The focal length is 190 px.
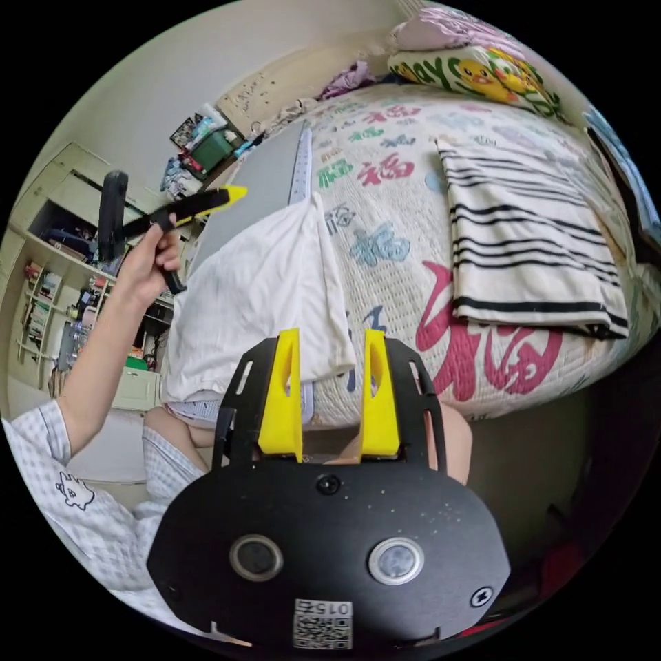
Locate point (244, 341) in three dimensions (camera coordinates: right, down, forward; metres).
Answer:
(-0.139, 0.007, 0.285)

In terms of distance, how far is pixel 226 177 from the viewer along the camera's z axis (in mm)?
1168

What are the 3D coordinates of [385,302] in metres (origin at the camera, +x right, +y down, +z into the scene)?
(0.063, -0.042, 0.229)

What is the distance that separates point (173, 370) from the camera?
1.268 feet

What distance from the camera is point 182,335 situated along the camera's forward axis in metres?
0.381

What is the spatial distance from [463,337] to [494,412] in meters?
0.113

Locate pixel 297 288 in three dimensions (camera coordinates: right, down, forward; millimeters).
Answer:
(-52, -71, 278)

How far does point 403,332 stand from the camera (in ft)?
0.688

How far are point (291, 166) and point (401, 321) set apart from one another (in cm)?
60.4

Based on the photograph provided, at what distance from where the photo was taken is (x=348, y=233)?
28.3cm

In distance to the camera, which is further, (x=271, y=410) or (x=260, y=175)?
(x=260, y=175)

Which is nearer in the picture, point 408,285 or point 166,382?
point 408,285

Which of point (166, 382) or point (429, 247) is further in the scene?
point (166, 382)

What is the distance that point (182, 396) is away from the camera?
34.6 cm

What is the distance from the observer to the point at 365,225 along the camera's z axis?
0.888 ft

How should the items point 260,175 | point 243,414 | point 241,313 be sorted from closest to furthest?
point 243,414
point 241,313
point 260,175

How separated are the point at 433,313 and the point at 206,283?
1.475 feet

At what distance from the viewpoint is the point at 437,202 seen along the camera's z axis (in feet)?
0.750

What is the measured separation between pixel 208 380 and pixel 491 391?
0.429 metres

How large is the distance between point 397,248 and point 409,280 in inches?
2.12

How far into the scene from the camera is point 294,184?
16.01 inches

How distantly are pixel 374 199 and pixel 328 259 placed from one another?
0.138m

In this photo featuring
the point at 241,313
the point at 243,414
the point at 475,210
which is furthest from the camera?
the point at 241,313
